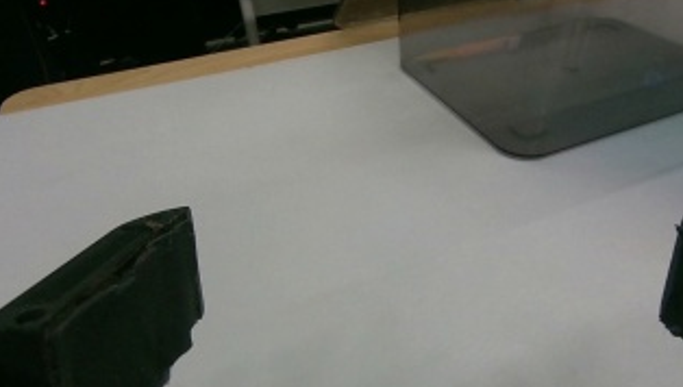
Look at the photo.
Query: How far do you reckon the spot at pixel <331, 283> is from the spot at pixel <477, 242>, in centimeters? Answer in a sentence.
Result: The Euclidean distance from the spot at pixel <331, 283> to the spot at pixel <477, 242> measures 7.2 centimeters.
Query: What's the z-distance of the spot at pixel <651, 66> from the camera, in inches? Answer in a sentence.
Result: In camera coordinates, the spot at pixel <651, 66> has a depth of 10.0 inches.
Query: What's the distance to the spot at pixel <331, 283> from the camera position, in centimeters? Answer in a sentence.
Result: The range from the camera to the spot at pixel <331, 283> is 20.9 centimeters.
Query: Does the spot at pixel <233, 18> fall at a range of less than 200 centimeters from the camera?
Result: Yes
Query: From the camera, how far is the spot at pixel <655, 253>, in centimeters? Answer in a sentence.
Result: Looking through the camera, the spot at pixel <655, 253> is about 20.2 centimeters away.
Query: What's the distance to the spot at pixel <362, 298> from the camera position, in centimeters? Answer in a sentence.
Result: Measured from the camera, the spot at pixel <362, 298> is 20.1 centimeters away.
